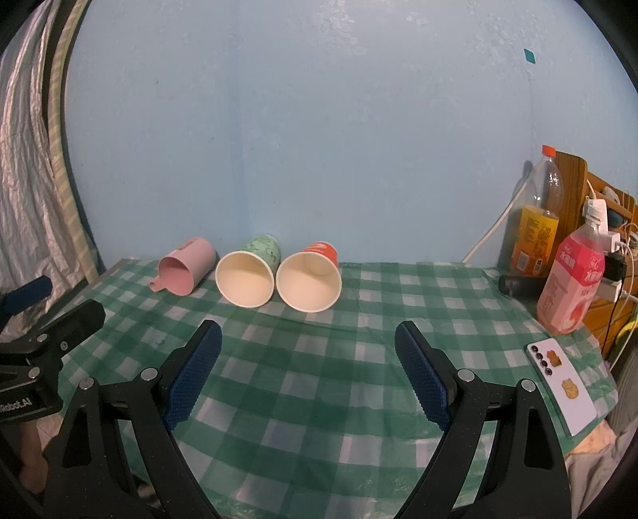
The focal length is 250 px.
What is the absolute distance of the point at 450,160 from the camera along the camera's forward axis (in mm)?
336

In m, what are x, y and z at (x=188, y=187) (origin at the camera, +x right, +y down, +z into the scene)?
(-0.229, -0.135, 0.407)

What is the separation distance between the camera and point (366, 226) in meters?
0.41

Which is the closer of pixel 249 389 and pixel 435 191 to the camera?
pixel 249 389

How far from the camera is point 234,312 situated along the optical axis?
12.91 inches

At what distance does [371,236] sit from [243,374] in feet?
0.98

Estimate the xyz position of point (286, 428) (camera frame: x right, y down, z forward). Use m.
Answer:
(-0.021, 0.148, 0.179)

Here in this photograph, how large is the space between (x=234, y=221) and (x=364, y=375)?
33.5 cm

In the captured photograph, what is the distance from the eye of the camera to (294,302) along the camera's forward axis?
1.093ft

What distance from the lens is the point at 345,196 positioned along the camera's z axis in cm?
39.0

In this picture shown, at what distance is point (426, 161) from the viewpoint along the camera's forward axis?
345mm

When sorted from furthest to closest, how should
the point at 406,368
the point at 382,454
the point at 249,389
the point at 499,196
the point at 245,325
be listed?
1. the point at 499,196
2. the point at 245,325
3. the point at 249,389
4. the point at 382,454
5. the point at 406,368

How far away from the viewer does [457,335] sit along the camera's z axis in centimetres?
26.4

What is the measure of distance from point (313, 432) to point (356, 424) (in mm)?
38

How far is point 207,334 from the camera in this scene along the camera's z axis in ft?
0.31

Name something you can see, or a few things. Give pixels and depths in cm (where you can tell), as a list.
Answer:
- pink drink bottle (570, 283)
- white phone (560, 383)
- handle (157, 284): 36.4 cm
- green paper cup (250, 275): 38.7 cm
- orange drink bottle (534, 223)
- red paper cup (310, 278): 35.8 cm

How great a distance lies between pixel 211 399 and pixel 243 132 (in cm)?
37.8

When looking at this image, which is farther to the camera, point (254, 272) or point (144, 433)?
point (254, 272)
